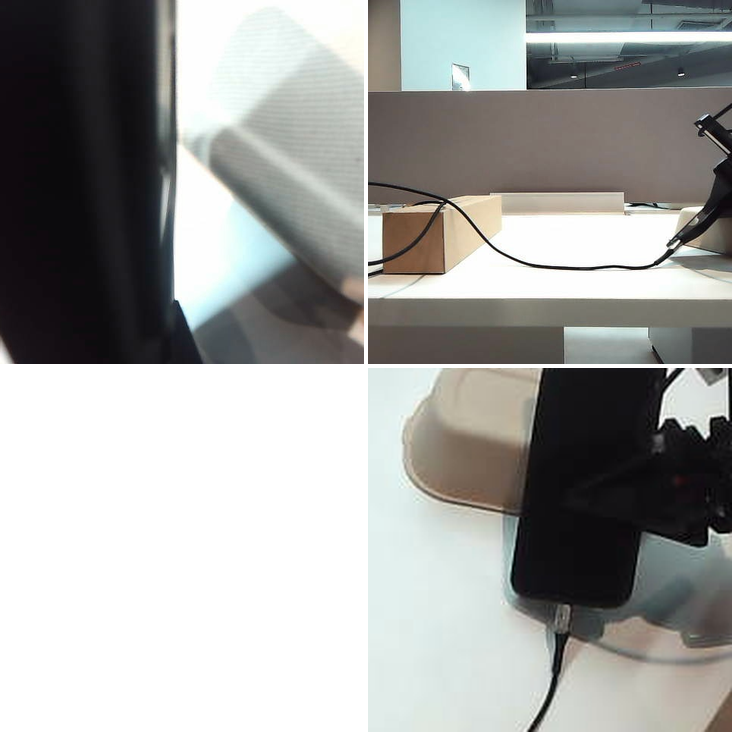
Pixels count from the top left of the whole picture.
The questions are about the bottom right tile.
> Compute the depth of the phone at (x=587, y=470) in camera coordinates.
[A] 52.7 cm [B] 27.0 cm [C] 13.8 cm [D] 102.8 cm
A
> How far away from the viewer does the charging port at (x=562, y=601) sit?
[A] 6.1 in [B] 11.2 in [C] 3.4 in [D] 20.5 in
D
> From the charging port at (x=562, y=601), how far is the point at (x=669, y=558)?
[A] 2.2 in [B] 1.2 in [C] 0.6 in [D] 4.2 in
D
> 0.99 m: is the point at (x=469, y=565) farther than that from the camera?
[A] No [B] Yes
A
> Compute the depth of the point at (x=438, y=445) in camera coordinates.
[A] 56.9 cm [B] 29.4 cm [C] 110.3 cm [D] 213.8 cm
A
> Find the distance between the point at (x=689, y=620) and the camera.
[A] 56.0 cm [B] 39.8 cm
A
